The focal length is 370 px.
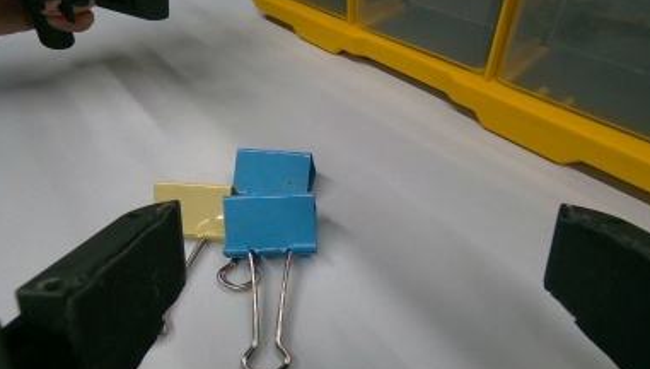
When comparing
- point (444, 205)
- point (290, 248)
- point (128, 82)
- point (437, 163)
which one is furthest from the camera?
point (128, 82)

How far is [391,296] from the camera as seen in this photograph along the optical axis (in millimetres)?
157

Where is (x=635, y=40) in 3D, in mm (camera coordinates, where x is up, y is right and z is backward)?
(63, 136, -160)

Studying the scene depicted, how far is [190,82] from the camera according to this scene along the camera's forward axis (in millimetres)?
299

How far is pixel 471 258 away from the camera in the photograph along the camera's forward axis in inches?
6.56

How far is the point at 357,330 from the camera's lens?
0.149 metres

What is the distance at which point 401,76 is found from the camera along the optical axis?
0.910 feet

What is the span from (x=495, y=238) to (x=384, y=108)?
11.6 centimetres

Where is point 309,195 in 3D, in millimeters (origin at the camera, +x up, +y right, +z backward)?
(-5, -7, -168)

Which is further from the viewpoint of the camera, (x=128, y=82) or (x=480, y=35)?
(x=128, y=82)

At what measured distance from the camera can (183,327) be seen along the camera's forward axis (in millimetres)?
156

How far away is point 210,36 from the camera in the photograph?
0.358 metres

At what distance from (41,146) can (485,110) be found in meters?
0.294

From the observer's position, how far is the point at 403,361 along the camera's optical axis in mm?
139

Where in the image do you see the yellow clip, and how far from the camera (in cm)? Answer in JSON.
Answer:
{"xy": [190, 205], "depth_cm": 18.2}

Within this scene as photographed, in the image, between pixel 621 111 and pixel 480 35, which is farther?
pixel 480 35

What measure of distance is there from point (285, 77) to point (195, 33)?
0.139 m

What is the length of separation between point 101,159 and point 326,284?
175 mm
